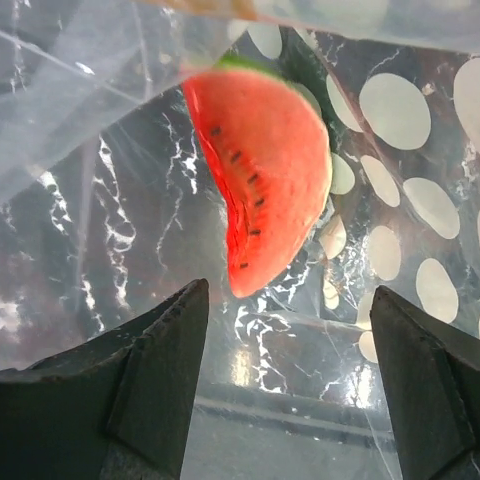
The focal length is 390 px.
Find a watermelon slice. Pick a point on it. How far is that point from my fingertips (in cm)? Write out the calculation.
Where the fingertips would meet: pixel (286, 295), depth ≈ 14.9 cm
Watermelon slice: pixel (262, 180), depth ≈ 20.8 cm
Ahead = object depth - fingertip depth = 20.8 - 14.9 = 5.9 cm
Right of the fingertips ≈ -1.3 cm
Down from the fingertips ≈ -5.3 cm
Distance = sqrt(ahead^2 + right^2 + down^2) = sqrt(5.9^2 + (-1.3)^2 + (-5.3)^2) = 8.0 cm
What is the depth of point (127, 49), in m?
0.258
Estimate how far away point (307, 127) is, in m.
0.207
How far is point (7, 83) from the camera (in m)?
0.282
